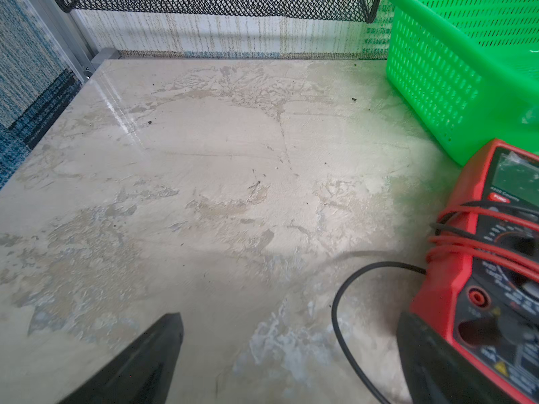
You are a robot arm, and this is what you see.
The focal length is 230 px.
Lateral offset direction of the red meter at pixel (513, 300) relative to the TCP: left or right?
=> Right
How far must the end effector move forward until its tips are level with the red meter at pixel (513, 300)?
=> About 1.6 cm
